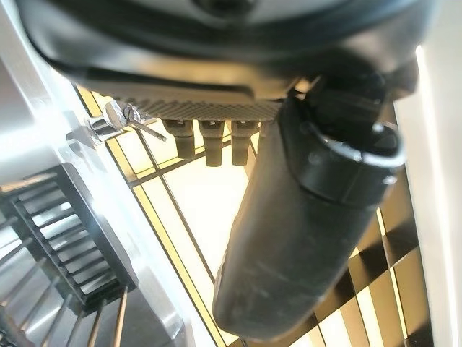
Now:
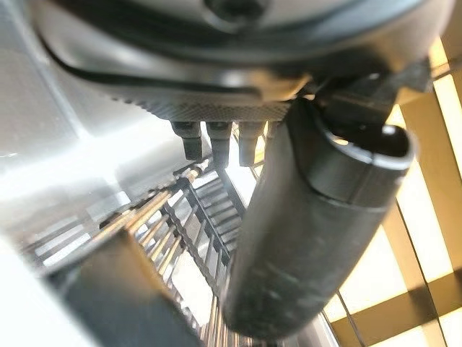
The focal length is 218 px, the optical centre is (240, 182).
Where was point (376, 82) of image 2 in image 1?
on the gripper
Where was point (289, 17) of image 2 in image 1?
moved
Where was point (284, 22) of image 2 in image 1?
moved
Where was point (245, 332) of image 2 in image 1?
on the gripper
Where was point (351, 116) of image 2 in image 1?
on the gripper
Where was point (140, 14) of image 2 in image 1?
on the gripper
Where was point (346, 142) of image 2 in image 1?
moved
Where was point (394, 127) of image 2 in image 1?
on the gripper
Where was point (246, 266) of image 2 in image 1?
on the gripper
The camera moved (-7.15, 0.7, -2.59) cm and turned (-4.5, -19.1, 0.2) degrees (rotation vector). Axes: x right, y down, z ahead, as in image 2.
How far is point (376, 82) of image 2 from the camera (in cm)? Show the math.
Match in image 1: it moves with the camera, so can't triangulate
Estimated depth ≈ 4.8 cm
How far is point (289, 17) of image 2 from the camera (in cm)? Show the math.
Match in image 1: it moved, so can't triangulate
Estimated depth ≈ 4.4 cm
